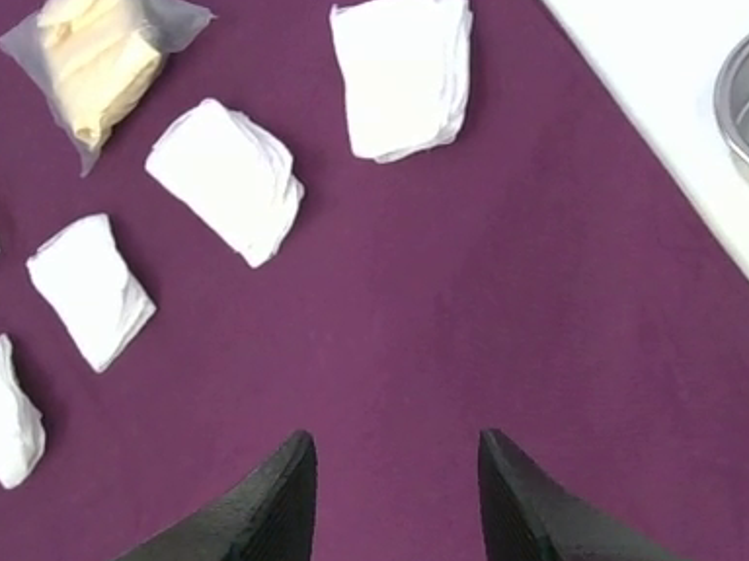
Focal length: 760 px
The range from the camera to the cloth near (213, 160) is 36.4 cm.
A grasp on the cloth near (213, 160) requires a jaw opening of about 5.3 cm.
